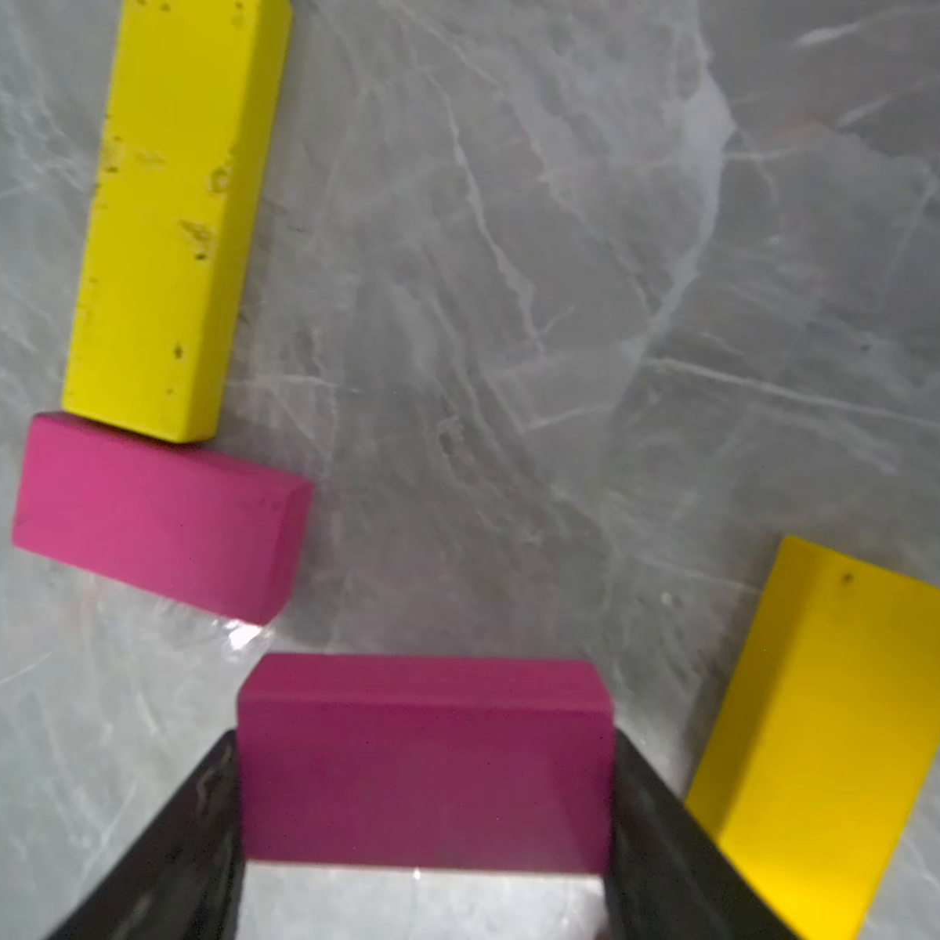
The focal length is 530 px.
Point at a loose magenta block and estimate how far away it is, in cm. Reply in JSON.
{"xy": [160, 516], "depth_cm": 11.0}
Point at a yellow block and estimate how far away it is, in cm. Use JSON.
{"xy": [836, 733], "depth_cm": 9.7}
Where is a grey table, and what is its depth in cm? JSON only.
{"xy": [567, 326], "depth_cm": 11.1}
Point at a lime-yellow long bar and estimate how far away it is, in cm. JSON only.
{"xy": [170, 221], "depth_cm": 10.6}
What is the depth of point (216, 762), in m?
0.088
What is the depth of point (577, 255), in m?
0.110
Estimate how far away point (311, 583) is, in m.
0.122
